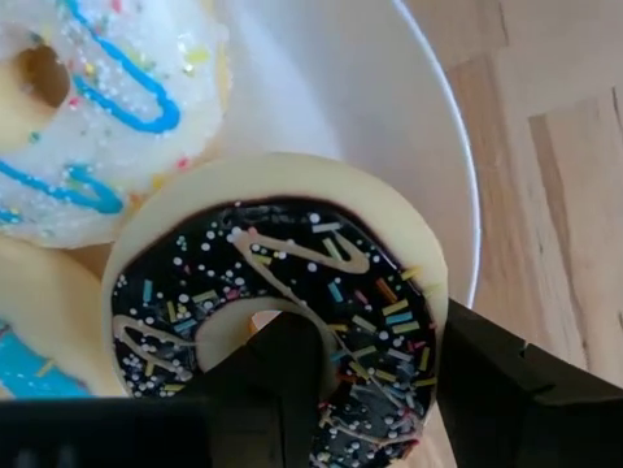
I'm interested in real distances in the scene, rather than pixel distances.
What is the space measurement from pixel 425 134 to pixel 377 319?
0.157 feet

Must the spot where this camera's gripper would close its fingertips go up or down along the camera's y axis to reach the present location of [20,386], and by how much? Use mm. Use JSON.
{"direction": "down", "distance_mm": 18}

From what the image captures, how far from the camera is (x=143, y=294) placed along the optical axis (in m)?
0.08

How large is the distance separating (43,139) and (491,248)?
119 millimetres

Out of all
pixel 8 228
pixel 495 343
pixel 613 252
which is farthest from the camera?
pixel 613 252

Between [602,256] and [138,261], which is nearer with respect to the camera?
[138,261]

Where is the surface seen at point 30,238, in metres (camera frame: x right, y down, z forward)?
(-0.065, 0.001, 0.102)

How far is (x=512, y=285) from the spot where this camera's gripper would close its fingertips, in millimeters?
50

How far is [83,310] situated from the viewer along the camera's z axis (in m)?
0.11

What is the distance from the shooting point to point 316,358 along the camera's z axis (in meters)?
0.09

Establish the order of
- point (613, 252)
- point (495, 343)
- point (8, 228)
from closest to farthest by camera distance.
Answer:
point (495, 343) < point (8, 228) < point (613, 252)

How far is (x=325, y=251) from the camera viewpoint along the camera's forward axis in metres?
0.07

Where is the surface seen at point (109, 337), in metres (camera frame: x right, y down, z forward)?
(-0.042, 0.021, 0.090)

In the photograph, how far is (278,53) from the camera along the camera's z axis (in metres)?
0.11

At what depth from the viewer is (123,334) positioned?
0.09 metres

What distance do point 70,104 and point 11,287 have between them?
4.6 cm

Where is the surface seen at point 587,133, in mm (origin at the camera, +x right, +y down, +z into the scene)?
(78, -29, 115)

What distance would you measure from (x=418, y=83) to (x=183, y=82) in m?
0.05

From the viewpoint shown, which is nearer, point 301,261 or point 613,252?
point 301,261

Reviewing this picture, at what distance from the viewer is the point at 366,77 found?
0.341 ft

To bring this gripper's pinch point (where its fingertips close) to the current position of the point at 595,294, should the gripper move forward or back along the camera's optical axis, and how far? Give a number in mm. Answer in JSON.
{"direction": "forward", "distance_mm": 18}

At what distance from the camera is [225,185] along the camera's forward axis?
7.6 centimetres

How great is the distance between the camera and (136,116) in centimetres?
8.7

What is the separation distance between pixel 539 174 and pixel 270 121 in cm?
7.9

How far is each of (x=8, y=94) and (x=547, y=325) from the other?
15.8cm

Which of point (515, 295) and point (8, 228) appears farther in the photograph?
point (515, 295)

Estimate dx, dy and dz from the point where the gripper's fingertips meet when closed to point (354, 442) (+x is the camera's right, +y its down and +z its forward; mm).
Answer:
(-8, 26, -18)
